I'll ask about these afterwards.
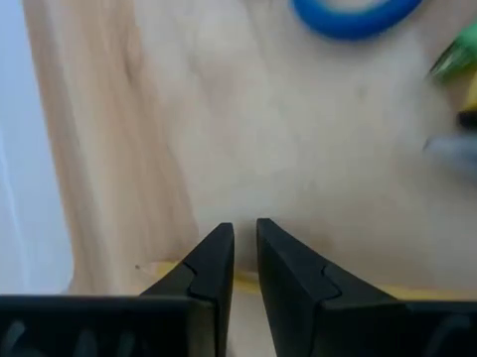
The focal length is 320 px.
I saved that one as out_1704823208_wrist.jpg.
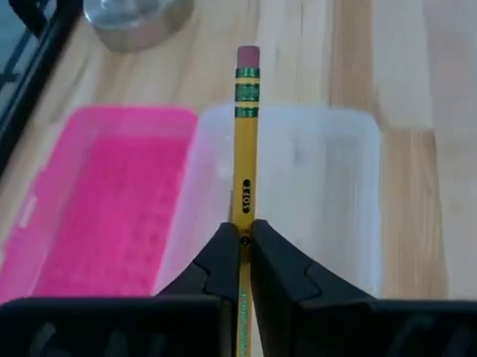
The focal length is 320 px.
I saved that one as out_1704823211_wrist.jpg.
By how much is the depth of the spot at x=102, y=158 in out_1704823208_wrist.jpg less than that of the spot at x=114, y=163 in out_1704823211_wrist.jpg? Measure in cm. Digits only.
17.5
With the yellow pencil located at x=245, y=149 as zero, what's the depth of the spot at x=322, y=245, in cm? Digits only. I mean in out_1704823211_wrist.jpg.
13.8
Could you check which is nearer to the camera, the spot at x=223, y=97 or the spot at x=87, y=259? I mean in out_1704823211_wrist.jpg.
spot at x=87, y=259
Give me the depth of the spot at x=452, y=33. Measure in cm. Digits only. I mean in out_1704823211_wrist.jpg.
29.3
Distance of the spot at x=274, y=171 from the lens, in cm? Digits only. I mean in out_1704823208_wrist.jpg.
10.3
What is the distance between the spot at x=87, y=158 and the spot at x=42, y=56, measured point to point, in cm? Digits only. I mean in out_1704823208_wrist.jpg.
4.9
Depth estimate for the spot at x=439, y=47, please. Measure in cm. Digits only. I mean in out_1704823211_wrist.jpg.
29.0
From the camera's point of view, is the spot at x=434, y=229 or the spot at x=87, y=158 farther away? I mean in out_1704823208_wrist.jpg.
spot at x=87, y=158
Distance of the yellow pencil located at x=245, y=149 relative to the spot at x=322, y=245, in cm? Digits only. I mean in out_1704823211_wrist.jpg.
16.0
